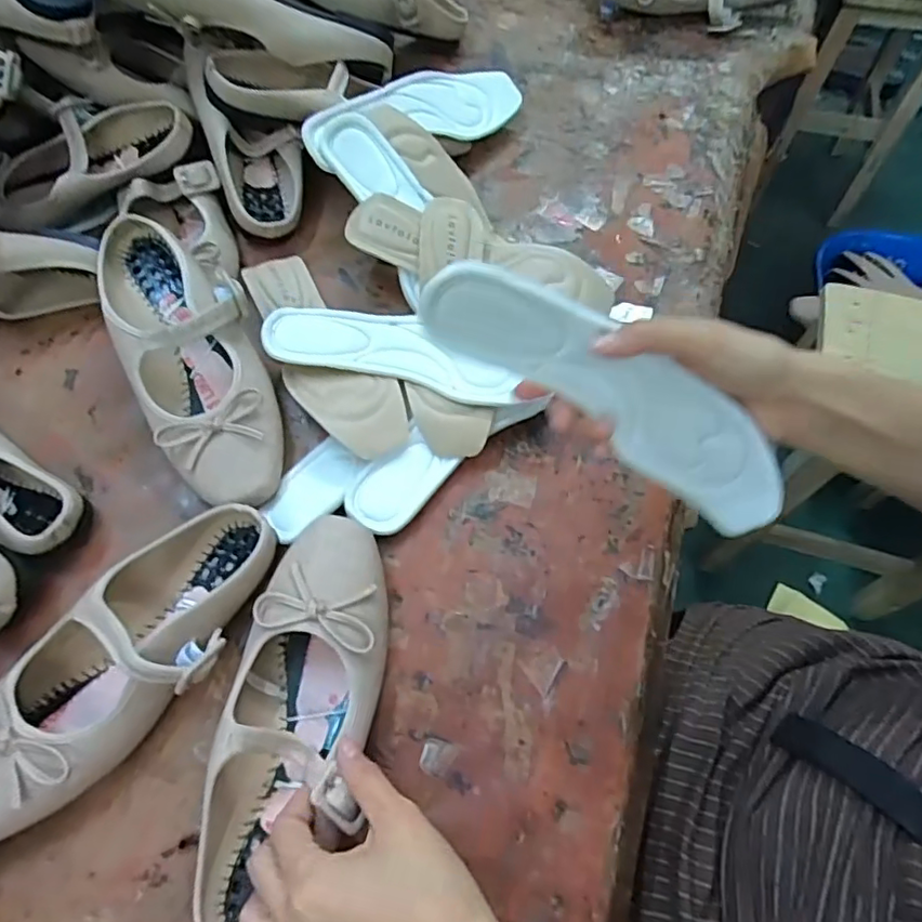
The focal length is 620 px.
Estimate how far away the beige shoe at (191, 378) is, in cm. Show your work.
Opposite edges: (135, 213), (255, 507)
True size across the line of sight ≈ 24.1 cm
Apparent size = √((255 − 135)² + (507 − 213)²) = 318 px
Distance from the camera = focal length × true size / apparent size = 620 × 24.1 / 318 = 47.0 cm
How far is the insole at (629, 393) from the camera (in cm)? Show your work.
Opposite edges: (435, 274), (782, 505)
True size across the line of sight ≈ 23.2 cm
Apparent size = √((782 − 435)² + (505 − 274)²) = 417 px
Distance from the camera = focal length × true size / apparent size = 620 × 23.2 / 417 = 34.5 cm
